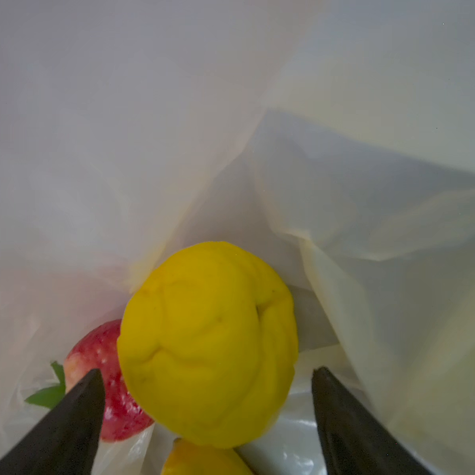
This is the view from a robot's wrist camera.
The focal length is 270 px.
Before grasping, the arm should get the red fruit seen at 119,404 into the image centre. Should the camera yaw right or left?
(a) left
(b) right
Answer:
a
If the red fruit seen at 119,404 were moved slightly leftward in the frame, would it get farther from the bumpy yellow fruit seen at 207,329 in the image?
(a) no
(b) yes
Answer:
b
